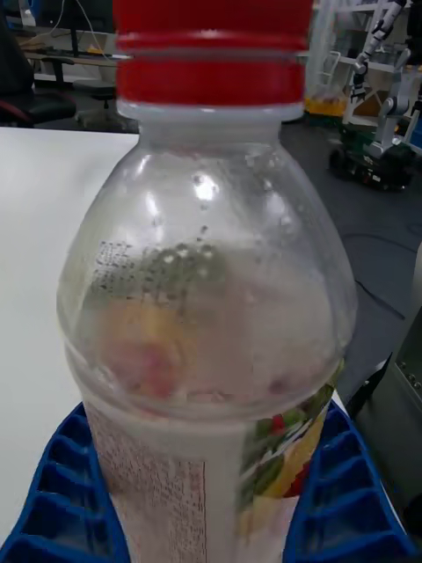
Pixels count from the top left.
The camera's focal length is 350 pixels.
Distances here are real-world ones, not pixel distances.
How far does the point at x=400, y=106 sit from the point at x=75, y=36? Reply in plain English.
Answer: Straight line: 269 cm.
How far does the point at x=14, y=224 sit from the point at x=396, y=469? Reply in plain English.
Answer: Straight line: 48 cm.
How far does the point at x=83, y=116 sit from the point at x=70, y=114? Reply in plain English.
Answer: Straight line: 114 cm.
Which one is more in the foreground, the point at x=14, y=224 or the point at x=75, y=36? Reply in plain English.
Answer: The point at x=14, y=224 is closest.
